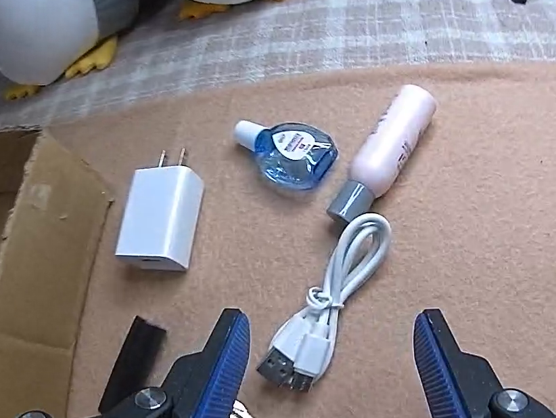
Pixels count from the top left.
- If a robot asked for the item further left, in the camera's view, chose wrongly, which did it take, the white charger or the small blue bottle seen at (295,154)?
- The small blue bottle.
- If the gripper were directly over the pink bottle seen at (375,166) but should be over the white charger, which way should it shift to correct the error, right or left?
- Left.
